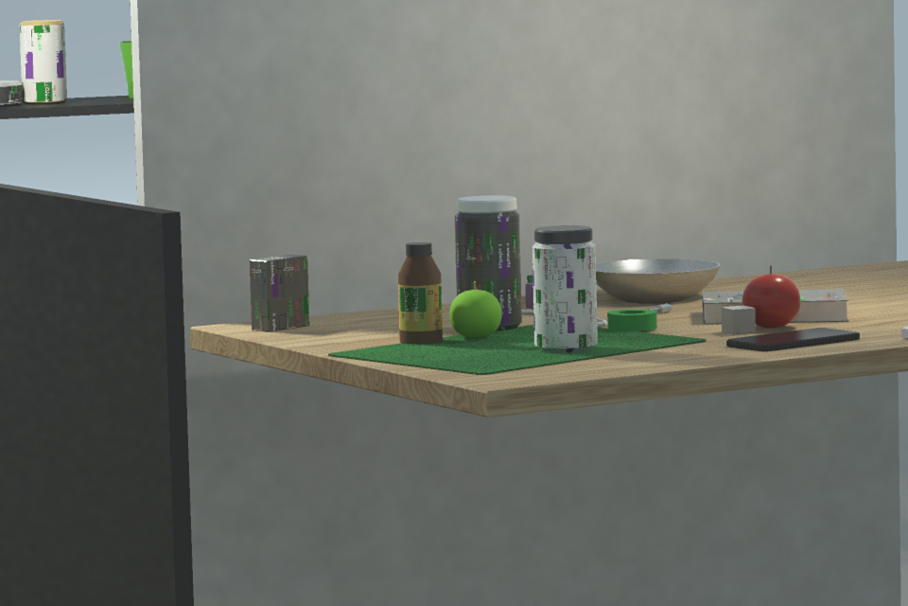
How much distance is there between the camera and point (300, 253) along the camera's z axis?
4.71 m

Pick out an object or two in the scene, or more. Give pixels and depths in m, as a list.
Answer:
- bowl (654, 278): 4.598 m
- bottle (420, 296): 4.290 m

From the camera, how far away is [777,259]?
5.07 metres

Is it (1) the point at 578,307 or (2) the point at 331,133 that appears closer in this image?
(1) the point at 578,307

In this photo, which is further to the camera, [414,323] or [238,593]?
[238,593]

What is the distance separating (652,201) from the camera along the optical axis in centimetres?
495.9

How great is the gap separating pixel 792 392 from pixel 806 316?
687 millimetres

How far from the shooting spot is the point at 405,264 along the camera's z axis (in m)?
4.30

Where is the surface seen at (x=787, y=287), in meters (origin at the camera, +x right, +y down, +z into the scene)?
(0.385, -0.018, 4.352)

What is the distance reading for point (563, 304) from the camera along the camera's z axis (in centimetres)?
417.7

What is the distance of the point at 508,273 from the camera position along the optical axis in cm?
439.2

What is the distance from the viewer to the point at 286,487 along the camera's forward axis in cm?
472.7

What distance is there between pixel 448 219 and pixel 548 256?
645mm

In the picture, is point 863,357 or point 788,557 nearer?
point 863,357

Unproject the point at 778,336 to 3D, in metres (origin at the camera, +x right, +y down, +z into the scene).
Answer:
(0.365, 0.038, 4.234)

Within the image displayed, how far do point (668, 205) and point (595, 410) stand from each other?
287mm

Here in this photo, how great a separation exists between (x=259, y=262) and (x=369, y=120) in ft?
1.17

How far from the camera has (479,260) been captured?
14.383 feet
